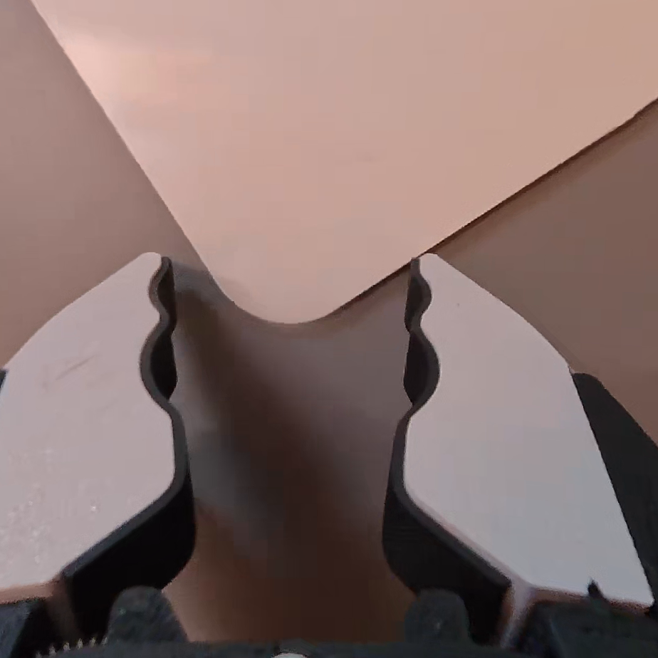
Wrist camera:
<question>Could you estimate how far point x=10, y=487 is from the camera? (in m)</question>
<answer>0.071 m</answer>
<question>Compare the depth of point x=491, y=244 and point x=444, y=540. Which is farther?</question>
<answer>Point x=491, y=244</answer>
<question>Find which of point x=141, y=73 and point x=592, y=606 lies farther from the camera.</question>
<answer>Point x=141, y=73</answer>
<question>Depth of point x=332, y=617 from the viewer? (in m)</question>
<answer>0.155 m</answer>
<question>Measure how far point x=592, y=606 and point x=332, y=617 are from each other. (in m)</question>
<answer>0.105 m</answer>
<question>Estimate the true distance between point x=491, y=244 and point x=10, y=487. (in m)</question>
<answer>0.119 m</answer>
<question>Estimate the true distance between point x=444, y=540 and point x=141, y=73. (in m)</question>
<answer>0.129 m</answer>
